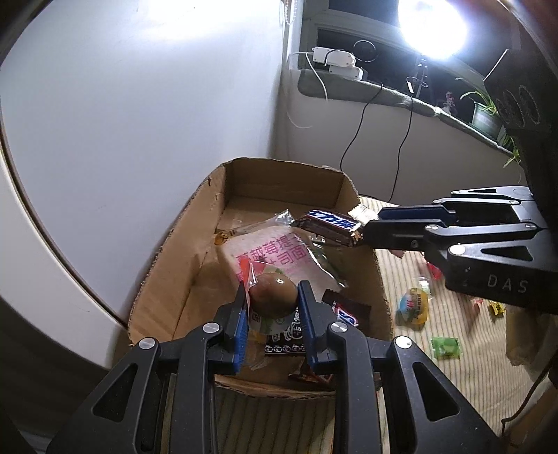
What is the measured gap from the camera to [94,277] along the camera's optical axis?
9.8 centimetres

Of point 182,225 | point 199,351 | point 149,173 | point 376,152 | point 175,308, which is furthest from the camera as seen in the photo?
point 376,152

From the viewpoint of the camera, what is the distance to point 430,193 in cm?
58.9

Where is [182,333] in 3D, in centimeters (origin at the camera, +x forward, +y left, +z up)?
(15.8, 7.9, -8.7)

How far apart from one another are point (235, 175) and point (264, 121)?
227 millimetres

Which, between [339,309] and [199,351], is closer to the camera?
[199,351]

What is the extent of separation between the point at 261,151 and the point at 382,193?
42.2 centimetres

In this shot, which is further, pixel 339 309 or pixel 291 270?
pixel 291 270

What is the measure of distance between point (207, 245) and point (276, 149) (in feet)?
1.568

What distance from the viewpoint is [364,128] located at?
1.673 feet

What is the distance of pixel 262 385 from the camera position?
4.84 inches

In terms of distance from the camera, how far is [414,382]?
0.143 ft

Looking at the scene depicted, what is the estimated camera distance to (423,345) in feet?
0.520

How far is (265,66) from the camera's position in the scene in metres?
0.344

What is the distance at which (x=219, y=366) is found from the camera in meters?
0.065

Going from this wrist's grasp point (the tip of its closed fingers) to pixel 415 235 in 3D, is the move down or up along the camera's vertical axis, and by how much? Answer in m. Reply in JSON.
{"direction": "up", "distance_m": 0.033}

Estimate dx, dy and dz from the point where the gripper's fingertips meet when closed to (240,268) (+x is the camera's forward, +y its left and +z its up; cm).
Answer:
(4.5, 2.8, 0.5)

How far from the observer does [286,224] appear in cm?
20.8

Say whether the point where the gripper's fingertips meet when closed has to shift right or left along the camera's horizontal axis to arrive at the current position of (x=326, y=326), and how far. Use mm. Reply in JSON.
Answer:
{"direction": "right", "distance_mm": 22}

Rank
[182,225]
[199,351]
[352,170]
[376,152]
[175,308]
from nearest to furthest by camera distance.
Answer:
[199,351] → [175,308] → [182,225] → [376,152] → [352,170]

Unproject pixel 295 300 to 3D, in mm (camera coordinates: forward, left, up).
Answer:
(105, -11, -35)

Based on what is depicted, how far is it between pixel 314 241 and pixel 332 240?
1.8 cm

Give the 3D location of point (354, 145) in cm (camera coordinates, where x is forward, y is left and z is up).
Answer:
(54.8, -22.8, 24.7)

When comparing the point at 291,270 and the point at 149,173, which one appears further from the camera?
the point at 291,270

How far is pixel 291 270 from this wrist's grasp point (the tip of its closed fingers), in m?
0.046

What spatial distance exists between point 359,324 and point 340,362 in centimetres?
9.5

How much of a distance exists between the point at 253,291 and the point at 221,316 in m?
0.021
